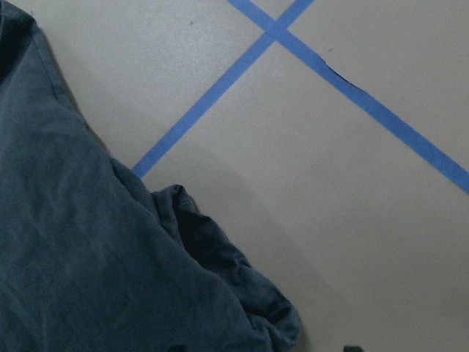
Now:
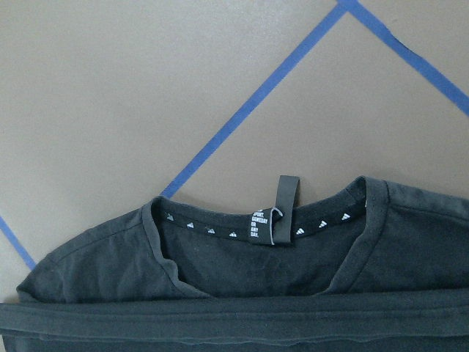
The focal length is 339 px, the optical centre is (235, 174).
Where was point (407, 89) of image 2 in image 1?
[348, 127]
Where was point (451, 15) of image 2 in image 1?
[392, 44]
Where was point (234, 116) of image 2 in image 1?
[141, 159]
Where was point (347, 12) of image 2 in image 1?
[276, 41]
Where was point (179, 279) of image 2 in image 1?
out of view
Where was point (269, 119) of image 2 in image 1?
[184, 163]
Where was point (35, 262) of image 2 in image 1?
out of view
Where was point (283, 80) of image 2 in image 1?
[202, 116]
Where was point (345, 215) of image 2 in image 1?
moved
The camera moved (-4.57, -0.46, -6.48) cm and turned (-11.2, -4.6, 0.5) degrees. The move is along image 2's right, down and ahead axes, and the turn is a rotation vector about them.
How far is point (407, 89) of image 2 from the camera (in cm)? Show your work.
Match in image 1: (348, 127)
Lens distortion: small
Corrected for the turn = (348, 127) rotated by (11.2, 4.6, -0.5) degrees = (385, 53)
Parallax in y = 53 - 89 = -36 px
Pixels from centre = 53 - 174 = -121 px
Depth = (focal length * move down - pixels from centre * move ahead) / parallax = (339 * (-0.46) - (-121) * (-6.48)) / (-36) = (-155.94 - 784.08) / (-36) = -940.02 / (-36) = 26.1 cm
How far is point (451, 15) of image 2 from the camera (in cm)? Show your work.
Match in image 1: (392, 44)
Lens distortion: small
Corrected for the turn = (392, 44) rotated by (11.2, 4.6, -0.5) degrees = (444, -49)
Parallax in y = -49 - 15 = -64 px
Pixels from centre = -49 - 174 = -223 px
Depth = (focal length * move down - pixels from centre * move ahead) / parallax = (339 * (-0.46) - (-223) * (-6.48)) / (-64) = (-155.94 - 1445.04) / (-64) = -1600.98 / (-64) = 25.0 cm
